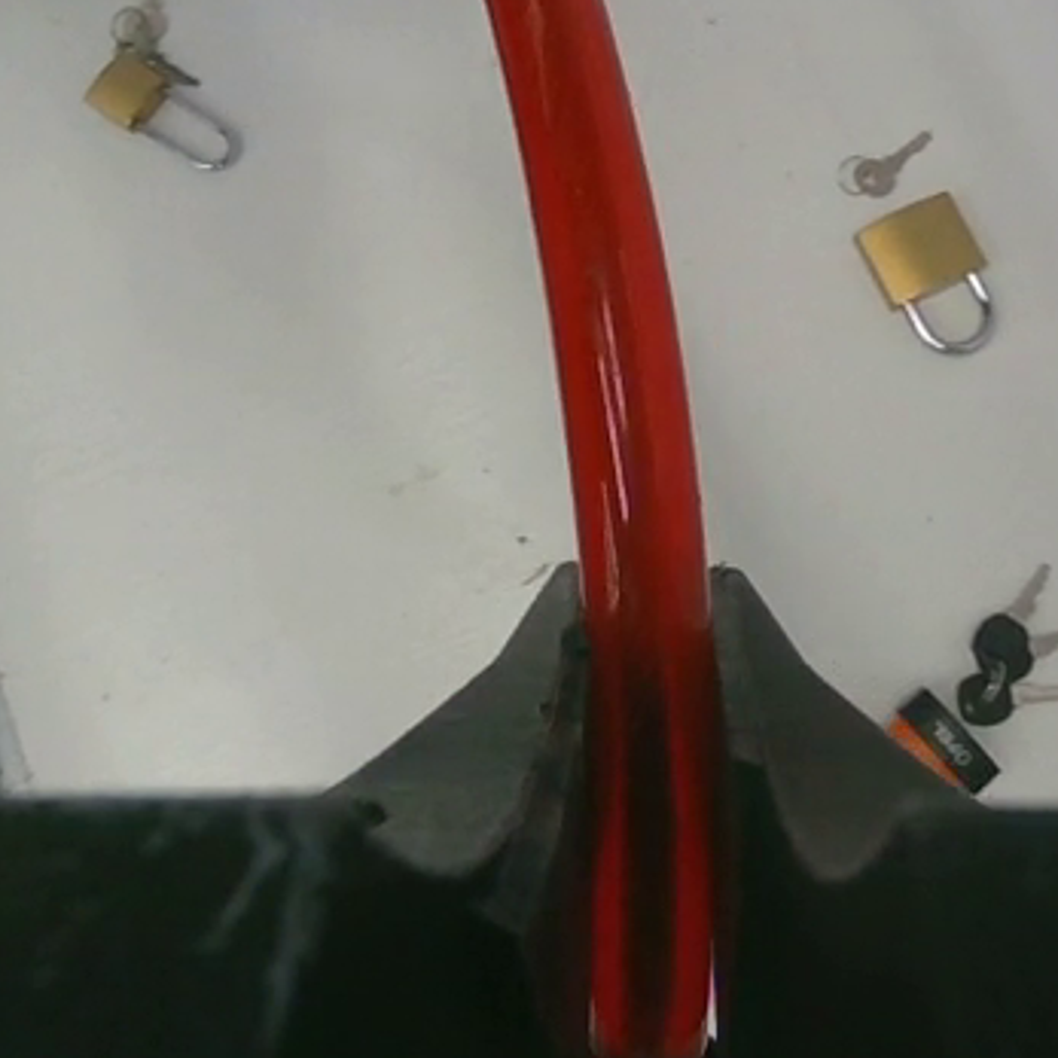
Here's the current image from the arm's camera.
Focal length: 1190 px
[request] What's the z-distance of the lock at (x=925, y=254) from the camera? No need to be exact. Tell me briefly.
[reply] From where the picture was taken, the lock at (x=925, y=254) is about 53 cm away.
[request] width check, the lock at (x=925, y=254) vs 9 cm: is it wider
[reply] No.
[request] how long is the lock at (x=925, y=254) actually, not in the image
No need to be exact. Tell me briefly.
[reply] The maximum extent of the lock at (x=925, y=254) is roughly 7 cm.
